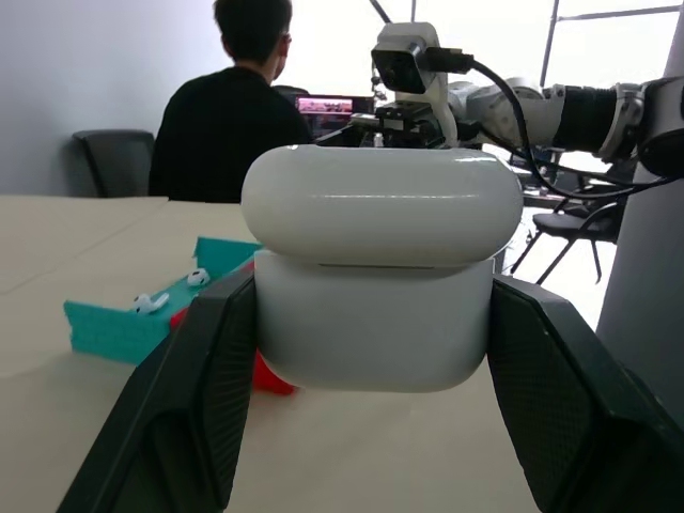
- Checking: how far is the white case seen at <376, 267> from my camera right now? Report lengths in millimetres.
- approx. 85 mm
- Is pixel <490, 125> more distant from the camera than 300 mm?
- yes
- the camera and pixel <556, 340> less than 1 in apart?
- no
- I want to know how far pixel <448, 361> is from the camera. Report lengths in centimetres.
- approx. 8.6 cm
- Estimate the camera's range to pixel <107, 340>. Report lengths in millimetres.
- approx. 298 mm
